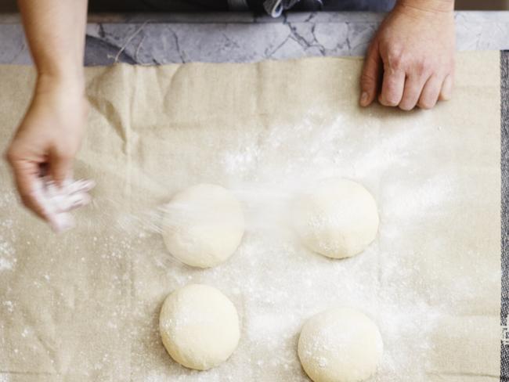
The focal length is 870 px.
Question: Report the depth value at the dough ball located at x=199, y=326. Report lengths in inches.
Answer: About 41.9 inches

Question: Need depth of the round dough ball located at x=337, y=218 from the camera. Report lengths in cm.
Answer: About 107.4 centimeters

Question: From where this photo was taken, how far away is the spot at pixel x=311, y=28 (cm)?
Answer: About 113.2 centimeters

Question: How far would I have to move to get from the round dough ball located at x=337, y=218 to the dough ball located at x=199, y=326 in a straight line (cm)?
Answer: About 21.4 centimeters

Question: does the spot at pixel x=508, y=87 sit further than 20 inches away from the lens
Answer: Yes

